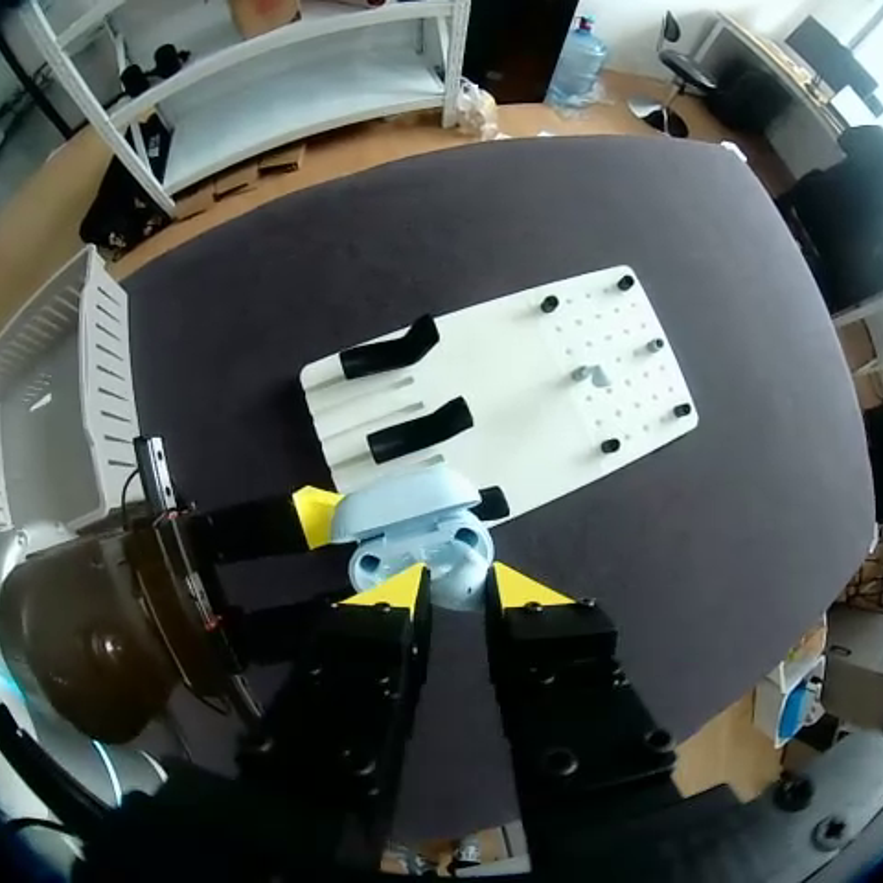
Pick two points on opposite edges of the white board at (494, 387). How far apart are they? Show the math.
True size ≈ 15.8 cm
Endpoints: (466, 310), (537, 507)
Apparent size = √((537 - 466)² + (507 - 310)²) = 209 px
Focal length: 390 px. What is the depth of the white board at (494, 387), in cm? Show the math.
Depth = focal length · true size / apparent size = 390 · 15.8 / 209 = 29.5 cm
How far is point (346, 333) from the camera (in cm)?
28.4
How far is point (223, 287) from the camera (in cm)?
27.6
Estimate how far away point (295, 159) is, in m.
1.04
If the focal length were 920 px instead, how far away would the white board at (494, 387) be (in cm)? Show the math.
Depth = focal length · true size / apparent size = 920 · 15.8 / 209 = 69.6 cm
